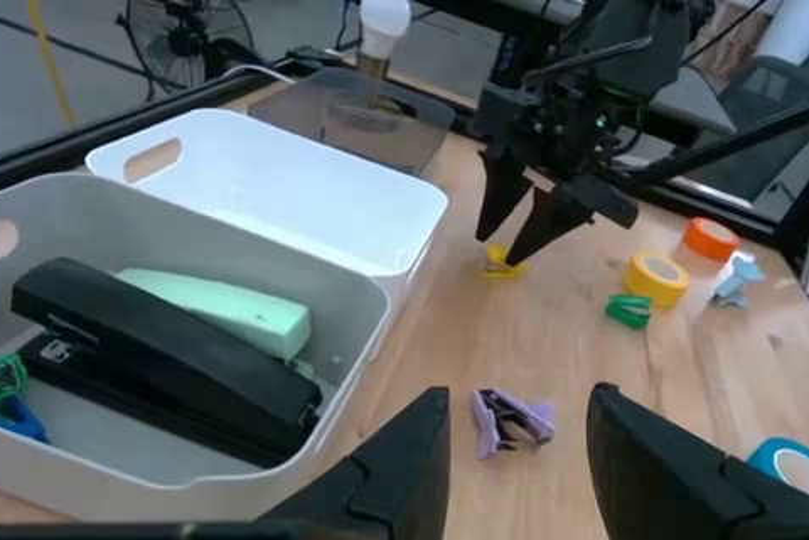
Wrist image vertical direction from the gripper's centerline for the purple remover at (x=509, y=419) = down
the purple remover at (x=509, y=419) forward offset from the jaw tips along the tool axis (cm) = 19.4
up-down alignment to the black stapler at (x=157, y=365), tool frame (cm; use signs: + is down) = 5.4
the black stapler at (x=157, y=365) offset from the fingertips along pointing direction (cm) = 12.8
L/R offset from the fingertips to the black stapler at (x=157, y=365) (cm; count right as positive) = -15.1
